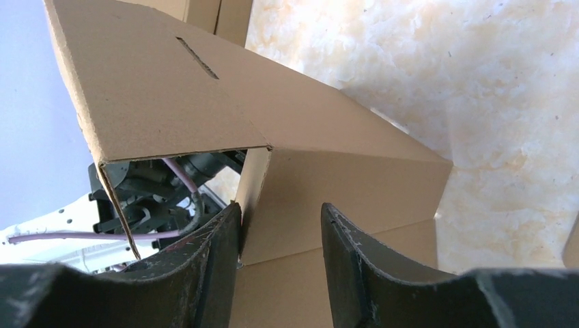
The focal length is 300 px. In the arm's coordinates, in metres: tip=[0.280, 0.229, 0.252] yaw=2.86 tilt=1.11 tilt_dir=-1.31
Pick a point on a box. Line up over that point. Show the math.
Box: pixel (177, 93)
Where the gripper would land: (281, 206)
Error right in the image ~ -0.028 m
Error up in the image ~ 0.055 m
Image right, in the arm's axes = (cos(yaw), sin(yaw)) = (cos(2.86), sin(2.86)) = (-0.961, 0.278)
Image up, in the arm's axes = (-sin(yaw), cos(yaw)) = (-0.278, -0.961)
Move = error right * image right + error up * image up = -0.028 * (-0.961, 0.278) + 0.055 * (-0.278, -0.961) = (0.012, -0.061) m
Goal = tip + move = (0.280, 0.229) + (0.012, -0.061) = (0.292, 0.168) m
Distance to move = sqrt(0.012**2 + (-0.061)**2) = 0.062 m
Lined up before the move (within 0.02 m)? 0.062 >= 0.02, so no
